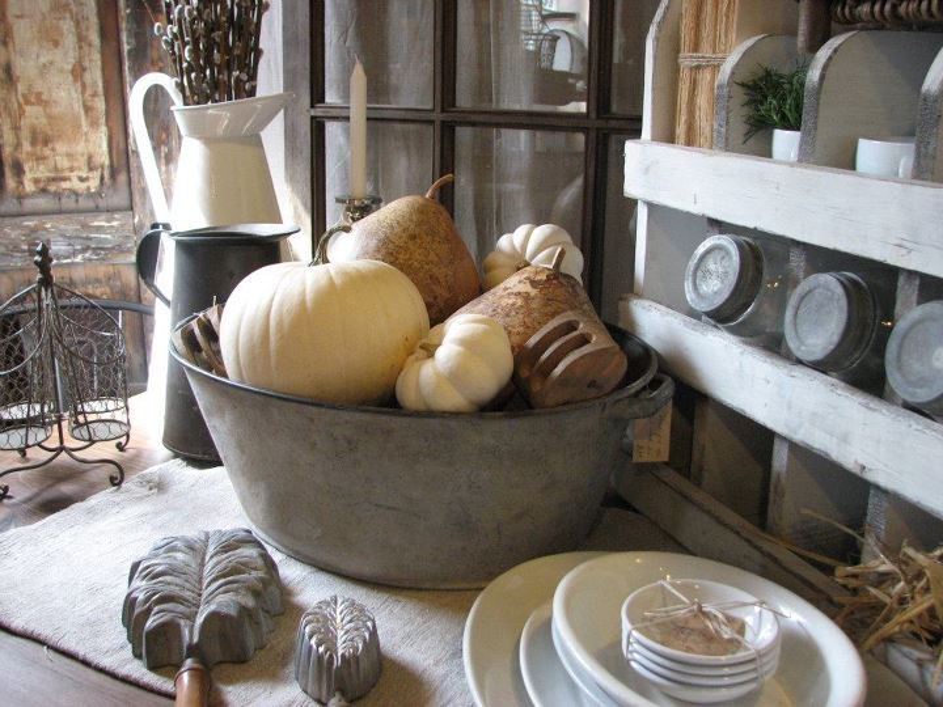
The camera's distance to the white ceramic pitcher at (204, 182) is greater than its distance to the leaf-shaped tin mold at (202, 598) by 0.42m.
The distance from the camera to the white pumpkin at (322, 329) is 1.24m.
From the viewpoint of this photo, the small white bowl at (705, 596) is 1.12m away.
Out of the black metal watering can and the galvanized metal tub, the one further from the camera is the black metal watering can.
